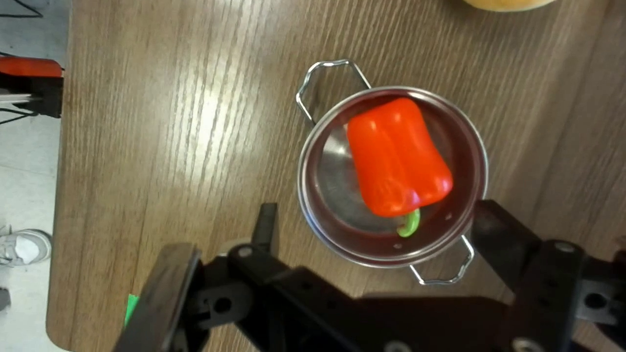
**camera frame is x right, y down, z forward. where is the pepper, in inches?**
(1.7, -0.1, 6.9)

